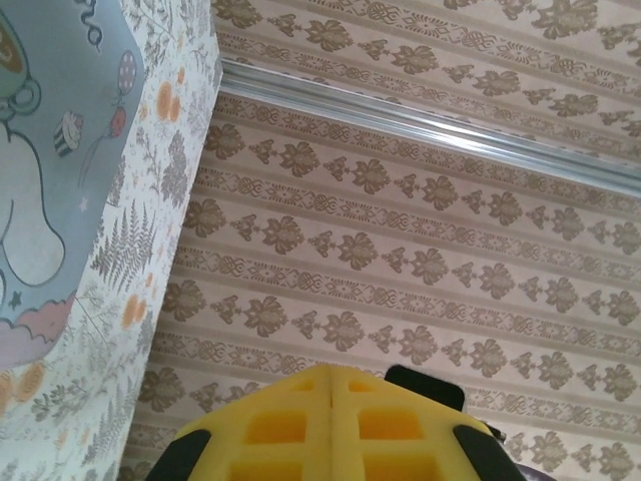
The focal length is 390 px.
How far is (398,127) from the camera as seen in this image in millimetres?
729

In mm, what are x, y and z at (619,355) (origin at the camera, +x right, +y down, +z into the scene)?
(570, 220, 744)

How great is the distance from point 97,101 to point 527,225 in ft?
2.537

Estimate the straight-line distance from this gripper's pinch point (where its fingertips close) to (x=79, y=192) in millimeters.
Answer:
113

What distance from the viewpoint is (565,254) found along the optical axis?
0.752 m

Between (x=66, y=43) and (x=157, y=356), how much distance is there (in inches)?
22.91

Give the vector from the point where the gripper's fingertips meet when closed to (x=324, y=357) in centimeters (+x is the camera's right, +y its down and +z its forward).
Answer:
(-0.2, 15.9, 55.7)

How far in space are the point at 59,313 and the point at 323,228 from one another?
1.817 feet

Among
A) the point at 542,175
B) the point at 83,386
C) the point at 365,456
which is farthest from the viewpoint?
the point at 542,175

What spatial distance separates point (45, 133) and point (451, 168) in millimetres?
717

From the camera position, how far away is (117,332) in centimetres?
42.3

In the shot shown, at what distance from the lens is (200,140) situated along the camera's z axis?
60.3 cm

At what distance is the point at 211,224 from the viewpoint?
0.660 meters

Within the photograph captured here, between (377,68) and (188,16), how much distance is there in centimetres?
30.6

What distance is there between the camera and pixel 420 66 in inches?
23.52

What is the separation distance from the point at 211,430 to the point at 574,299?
846 mm

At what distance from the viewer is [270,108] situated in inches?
28.02

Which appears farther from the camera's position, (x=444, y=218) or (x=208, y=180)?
(x=444, y=218)

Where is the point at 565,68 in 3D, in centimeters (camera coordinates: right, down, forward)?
(33.9, -24.2, 54.1)

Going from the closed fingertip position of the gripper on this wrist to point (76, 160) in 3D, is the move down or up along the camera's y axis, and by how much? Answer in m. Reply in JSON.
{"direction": "up", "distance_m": 0.062}

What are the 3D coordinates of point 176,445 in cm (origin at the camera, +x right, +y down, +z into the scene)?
(-2.3, 3.2, 6.0)

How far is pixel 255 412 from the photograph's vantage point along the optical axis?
0.232 feet

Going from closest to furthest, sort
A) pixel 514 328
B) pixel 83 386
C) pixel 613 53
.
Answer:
1. pixel 83 386
2. pixel 613 53
3. pixel 514 328

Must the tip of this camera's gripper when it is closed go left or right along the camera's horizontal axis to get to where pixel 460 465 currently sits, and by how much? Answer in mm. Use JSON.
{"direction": "right", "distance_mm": 17}

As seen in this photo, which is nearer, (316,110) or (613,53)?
(613,53)

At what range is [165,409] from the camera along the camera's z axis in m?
0.599

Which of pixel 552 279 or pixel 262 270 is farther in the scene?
pixel 552 279
